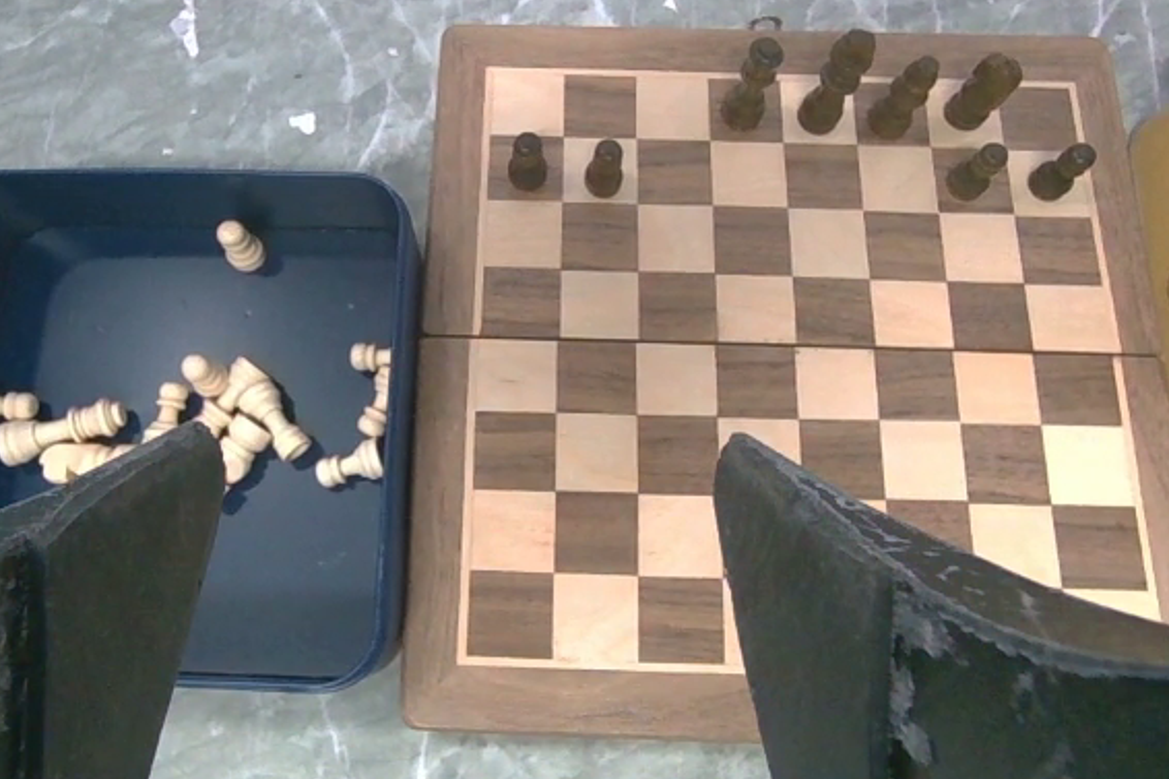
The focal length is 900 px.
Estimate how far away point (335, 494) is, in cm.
35.8
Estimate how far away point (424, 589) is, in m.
0.325
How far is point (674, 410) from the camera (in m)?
0.341
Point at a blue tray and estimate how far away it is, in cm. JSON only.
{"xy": [81, 284], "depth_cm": 38.6}
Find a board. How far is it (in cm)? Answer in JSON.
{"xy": [779, 298], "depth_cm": 35.2}
